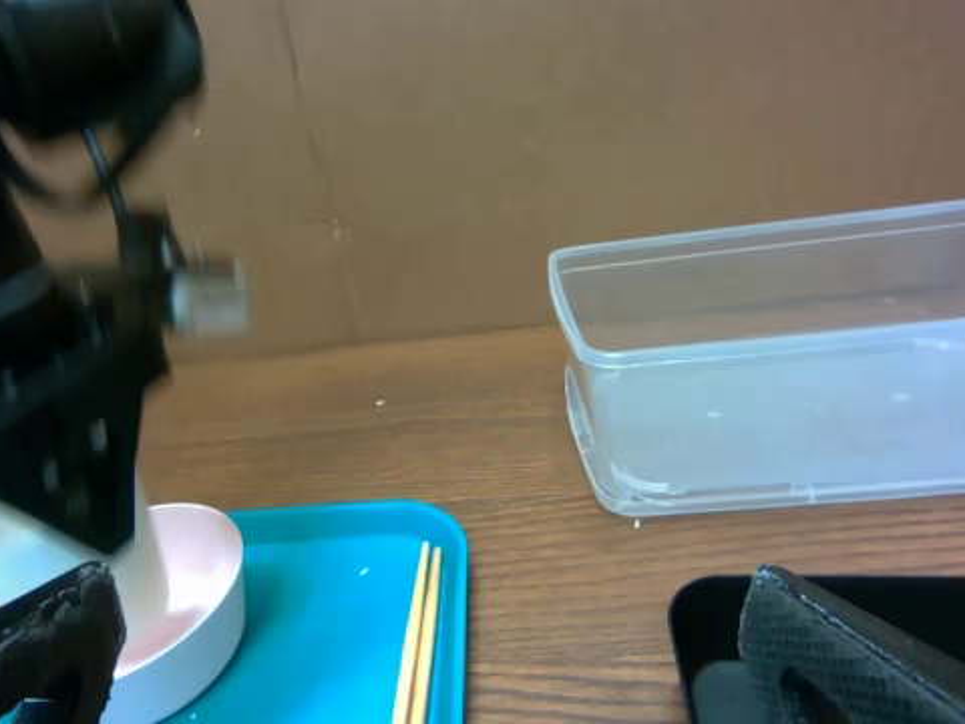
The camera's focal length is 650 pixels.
Input: In order to align with the teal tray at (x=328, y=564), should the arm translate left or right? Reply in plain English.
Output: left
